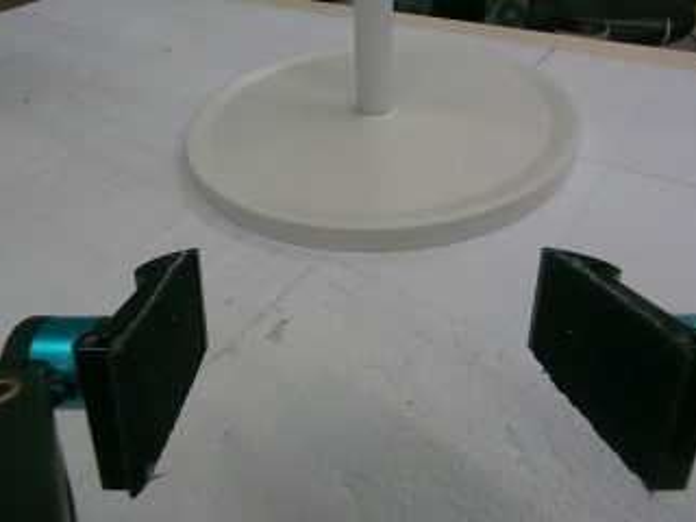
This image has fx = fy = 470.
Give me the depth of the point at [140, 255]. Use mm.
Roughly 197 mm.
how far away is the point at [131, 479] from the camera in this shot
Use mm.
Looks like 67 mm.
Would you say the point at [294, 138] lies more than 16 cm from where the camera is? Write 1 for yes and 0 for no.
1
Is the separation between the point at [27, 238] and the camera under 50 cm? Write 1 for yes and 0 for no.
1
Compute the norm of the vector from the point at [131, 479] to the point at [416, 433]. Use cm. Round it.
Just about 9 cm.
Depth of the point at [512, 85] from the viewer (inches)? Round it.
The depth is 11 in.
